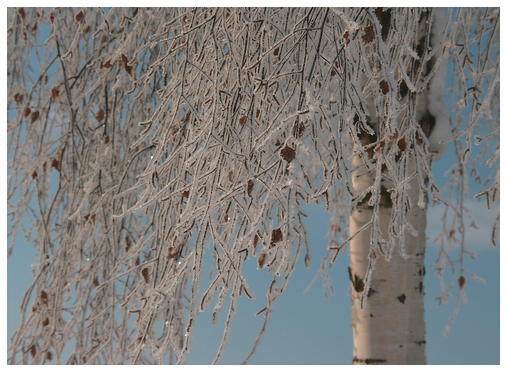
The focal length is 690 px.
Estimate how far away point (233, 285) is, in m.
1.523
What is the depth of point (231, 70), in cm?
163.7
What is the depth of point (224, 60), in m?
1.678
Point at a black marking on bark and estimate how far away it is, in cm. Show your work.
Pixel: (369, 361)
Endpoints: (352, 360), (386, 361)
Apparent size = sqrt((386 - 352)^2 + (361 - 360)^2) = 34 px
Actual size: about 10.5 cm
Depth = focal length * actual size / apparent size = 690 * 10.5 / 34 = 213.1 cm
